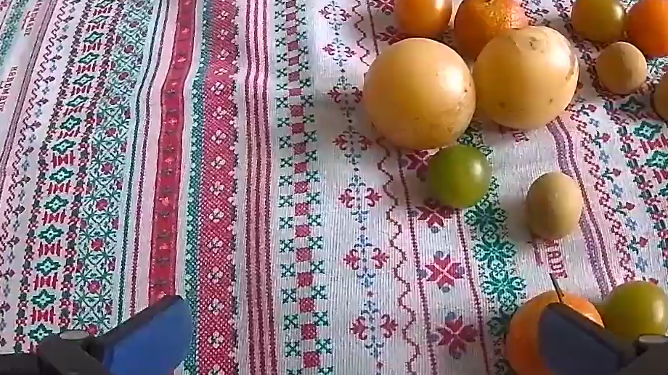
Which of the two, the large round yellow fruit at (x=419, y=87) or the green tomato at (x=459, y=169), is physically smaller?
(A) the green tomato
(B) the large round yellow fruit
A
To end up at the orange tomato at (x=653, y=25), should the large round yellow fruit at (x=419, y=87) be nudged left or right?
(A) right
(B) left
A
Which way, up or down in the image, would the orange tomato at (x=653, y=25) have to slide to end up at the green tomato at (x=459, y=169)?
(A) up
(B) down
B
